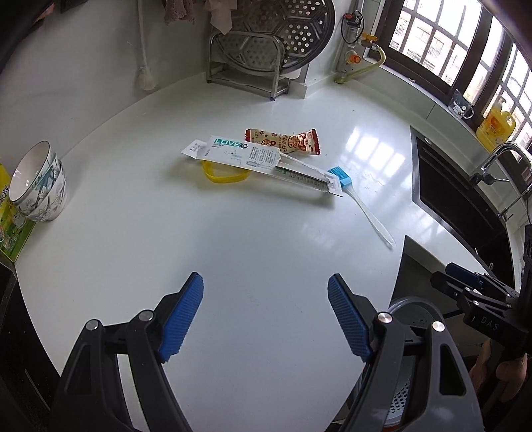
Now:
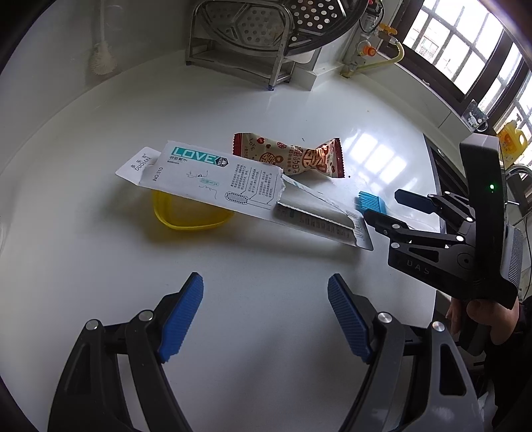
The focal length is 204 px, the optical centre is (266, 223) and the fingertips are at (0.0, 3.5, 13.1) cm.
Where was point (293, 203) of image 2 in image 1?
[286, 166]
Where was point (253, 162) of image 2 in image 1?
[261, 145]
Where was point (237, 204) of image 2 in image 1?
[252, 166]
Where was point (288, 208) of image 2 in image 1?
[282, 168]
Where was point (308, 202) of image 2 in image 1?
[296, 166]
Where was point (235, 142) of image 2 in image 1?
[246, 134]
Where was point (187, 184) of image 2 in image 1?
[225, 157]
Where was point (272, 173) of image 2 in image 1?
[273, 151]
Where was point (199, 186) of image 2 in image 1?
[231, 158]
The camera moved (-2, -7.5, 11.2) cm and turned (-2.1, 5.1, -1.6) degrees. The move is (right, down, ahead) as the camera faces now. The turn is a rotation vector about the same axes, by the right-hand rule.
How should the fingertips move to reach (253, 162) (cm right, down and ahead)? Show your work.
Same point in image 1: (261, 145)
Lens distortion: too large to triangulate
Depth by eye ≈ 16.9 cm
Right of the camera = (x − centre x) × depth / focal length = (253 − 266) × 16.9 / 204 = -1.1 cm
Down from the camera = (y − centre y) × depth / focal length = (162 − 223) × 16.9 / 204 = -5.1 cm
From the fingertips = (right, down, depth) − fingertips = (-1.1, -5.1, 16.9) − (0.0, 3.5, 13.1) = (-1.1, -8.6, 3.8) cm
Between the fingers? no
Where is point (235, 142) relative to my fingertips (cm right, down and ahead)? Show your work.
Same point in image 1: (246, 134)
Lens distortion: too large to triangulate
Depth by eye ≈ 18.4 cm
Right of the camera ≈ -2.9 cm
Down from the camera ≈ -7.8 cm
From the fingertips = (right, down, depth) − fingertips = (-2.9, -7.8, 18.4) − (0.0, 3.5, 13.1) = (-2.9, -11.3, 5.3) cm
Between the fingers? no
